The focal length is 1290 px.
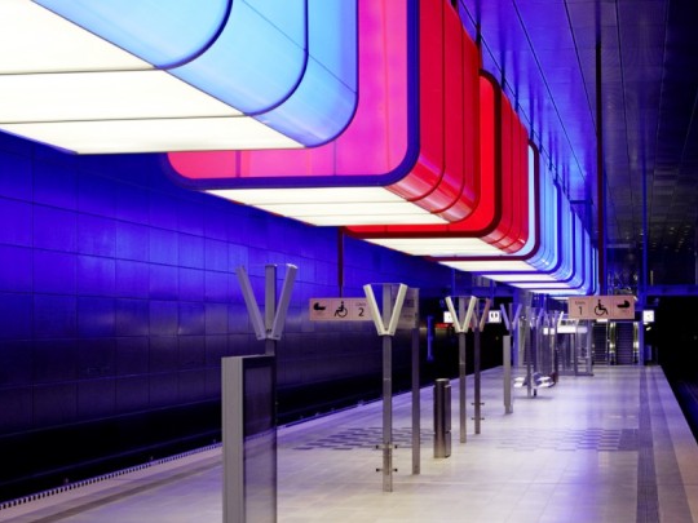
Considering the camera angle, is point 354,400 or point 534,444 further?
point 354,400

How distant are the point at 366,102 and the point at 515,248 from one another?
431 inches

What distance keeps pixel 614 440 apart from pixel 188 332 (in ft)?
28.4

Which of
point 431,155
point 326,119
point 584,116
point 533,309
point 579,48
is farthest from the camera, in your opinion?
point 533,309

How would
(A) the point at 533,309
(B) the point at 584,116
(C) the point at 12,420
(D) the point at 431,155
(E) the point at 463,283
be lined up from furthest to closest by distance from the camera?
(E) the point at 463,283 → (A) the point at 533,309 → (B) the point at 584,116 → (C) the point at 12,420 → (D) the point at 431,155

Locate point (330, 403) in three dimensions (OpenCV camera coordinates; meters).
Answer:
(-0.54, 4.07, 36.92)

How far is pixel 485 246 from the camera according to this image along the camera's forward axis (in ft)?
67.1

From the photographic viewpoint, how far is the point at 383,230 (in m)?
17.8

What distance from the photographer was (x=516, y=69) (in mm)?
22989

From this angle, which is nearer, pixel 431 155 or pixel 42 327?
pixel 431 155

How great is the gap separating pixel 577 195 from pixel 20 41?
131ft

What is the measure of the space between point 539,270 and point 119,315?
37.7 feet

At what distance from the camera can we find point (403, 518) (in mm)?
12290

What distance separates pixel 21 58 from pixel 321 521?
22.9 feet

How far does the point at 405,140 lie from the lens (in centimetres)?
1160

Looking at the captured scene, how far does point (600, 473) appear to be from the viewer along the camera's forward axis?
15.9 m

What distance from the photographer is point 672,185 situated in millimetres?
40974

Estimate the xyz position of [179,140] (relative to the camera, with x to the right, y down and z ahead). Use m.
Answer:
(-1.20, -0.86, 9.14)

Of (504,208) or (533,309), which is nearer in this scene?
(504,208)

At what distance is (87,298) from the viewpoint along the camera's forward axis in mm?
19844

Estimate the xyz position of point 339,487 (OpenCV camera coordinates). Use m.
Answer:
(-0.11, 2.60, 14.78)

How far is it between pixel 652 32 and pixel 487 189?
14.1 ft

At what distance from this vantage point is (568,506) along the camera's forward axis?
13093 millimetres
